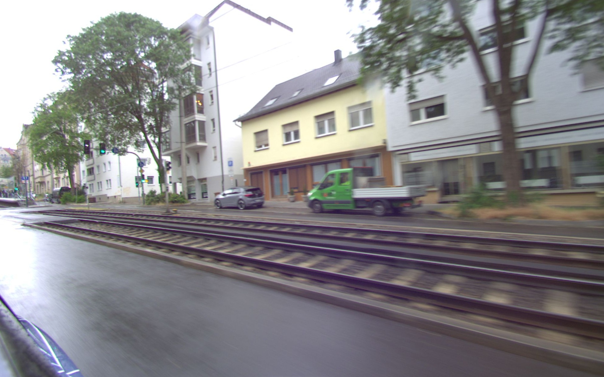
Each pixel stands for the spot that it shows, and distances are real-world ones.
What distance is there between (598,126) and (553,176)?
34.4ft

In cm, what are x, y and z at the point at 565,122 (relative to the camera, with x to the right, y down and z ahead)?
(1125, -276, 1361)

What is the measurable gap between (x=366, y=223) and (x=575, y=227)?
6489mm

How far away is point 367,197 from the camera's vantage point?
48.1 feet

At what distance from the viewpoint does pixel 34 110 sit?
162 ft

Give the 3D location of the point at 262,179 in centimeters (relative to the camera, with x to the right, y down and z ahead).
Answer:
(-336, -77, 2664)

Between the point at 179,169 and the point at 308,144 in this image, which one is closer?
the point at 308,144

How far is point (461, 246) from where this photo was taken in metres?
7.47

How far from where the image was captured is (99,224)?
49.3ft

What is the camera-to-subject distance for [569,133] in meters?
13.6

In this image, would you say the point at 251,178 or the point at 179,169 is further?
the point at 179,169

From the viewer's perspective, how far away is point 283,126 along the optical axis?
984 inches

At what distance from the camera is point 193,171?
108ft

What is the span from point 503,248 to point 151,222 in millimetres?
14050

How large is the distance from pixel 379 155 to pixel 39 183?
304 ft

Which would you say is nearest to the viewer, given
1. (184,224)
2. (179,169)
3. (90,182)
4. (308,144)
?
(184,224)

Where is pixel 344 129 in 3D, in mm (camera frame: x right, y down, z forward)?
(2848, -3843, 21138)

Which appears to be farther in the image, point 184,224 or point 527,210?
point 184,224

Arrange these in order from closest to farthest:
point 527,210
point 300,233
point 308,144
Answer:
point 300,233
point 527,210
point 308,144

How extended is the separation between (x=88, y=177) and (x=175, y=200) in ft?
129

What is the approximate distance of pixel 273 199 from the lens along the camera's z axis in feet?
85.4

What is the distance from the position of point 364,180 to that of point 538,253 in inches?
374

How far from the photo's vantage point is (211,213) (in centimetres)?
2016
